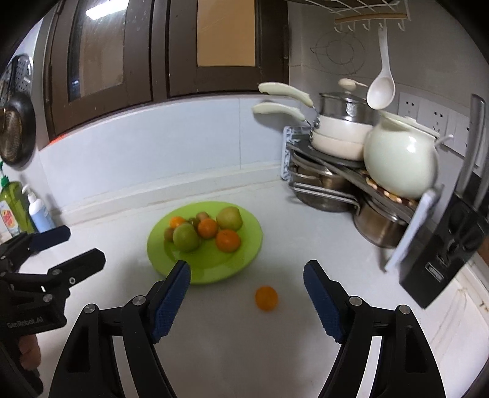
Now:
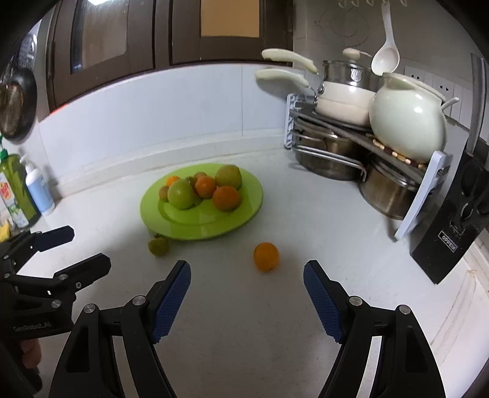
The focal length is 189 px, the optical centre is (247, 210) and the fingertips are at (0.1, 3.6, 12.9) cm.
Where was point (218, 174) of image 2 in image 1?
[219, 216]
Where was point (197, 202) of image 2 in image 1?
[200, 243]
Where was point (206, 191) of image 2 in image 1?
[209, 234]
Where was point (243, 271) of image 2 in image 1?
[245, 310]
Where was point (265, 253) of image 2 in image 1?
[266, 295]
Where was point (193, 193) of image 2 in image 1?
[197, 235]
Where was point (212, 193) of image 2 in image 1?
[215, 235]
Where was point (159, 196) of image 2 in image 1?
[164, 236]
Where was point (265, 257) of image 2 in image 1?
[266, 298]
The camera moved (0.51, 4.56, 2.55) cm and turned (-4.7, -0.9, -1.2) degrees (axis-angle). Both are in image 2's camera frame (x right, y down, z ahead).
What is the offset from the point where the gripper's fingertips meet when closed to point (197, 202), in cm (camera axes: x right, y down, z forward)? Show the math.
Match in image 1: (200, 243)
Lens distortion: too large to triangulate
Depth by eye ≈ 32.6 cm
Right of the camera ≈ -8.8 cm
Down from the camera ≈ -1.4 cm
From the fingertips = (right, down, depth) - fingertips = (-8.8, -1.4, 32.6) - (0.1, 3.6, 12.9) = (-8.9, -5.0, 19.7) cm
Between the fingers? no
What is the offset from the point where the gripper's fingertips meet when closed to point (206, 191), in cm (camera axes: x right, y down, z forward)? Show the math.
Match in image 1: (209, 234)
Lens distortion: small
With the camera's turn undone = (209, 234) rotated by (4.7, 0.9, 1.2) degrees = (212, 218)
Parallax in y = 218 - 191 = 27 px
Pixels from centre = 218 - 210 = 8 px
Depth = (focal length * move down - pixels from centre * move ahead) / parallax = (189 * 4.56 - 8 * 2.55) / 27 = (861.84 - 20.4) / 27 = 841.44 / 27 = 31.2 cm
Right of the camera = (x - centre x) * depth / focal length = (206 - 247) * 31.2 / 189 = -6.8 cm
Down from the camera = (y - centre y) * depth / focal length = (191 - 210) * 31.2 / 189 = -3.1 cm
From the fingertips = (right, down, depth) - fingertips = (-6.8, -3.1, 31.2) - (0.1, 3.6, 12.9) = (-6.9, -6.7, 18.3) cm
Between the fingers? no
